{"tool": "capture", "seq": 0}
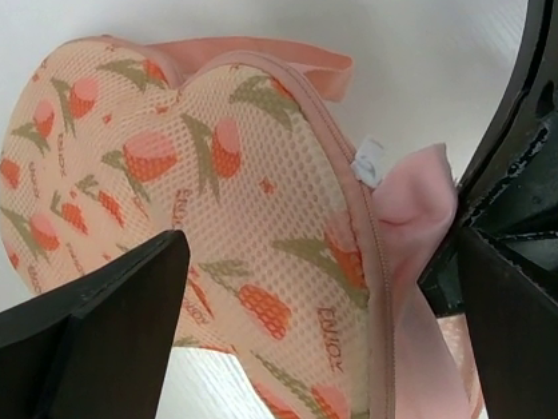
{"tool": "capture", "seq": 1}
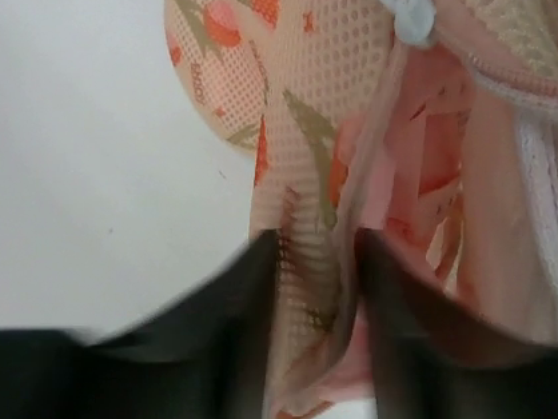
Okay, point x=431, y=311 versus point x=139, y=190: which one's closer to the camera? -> Point x=431, y=311
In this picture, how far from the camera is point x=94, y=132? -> Approx. 33.1 cm
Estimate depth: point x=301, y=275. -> Approx. 13.2 cm
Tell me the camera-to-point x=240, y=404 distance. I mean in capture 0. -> Approx. 35.4 cm
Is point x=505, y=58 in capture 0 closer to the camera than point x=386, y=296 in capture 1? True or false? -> False
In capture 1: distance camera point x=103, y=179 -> Approx. 33.5 cm
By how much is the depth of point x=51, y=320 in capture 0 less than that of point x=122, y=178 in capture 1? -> 24.4 cm
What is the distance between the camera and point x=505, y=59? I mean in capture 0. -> Approx. 30.0 cm
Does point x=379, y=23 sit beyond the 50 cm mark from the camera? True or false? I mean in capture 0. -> False
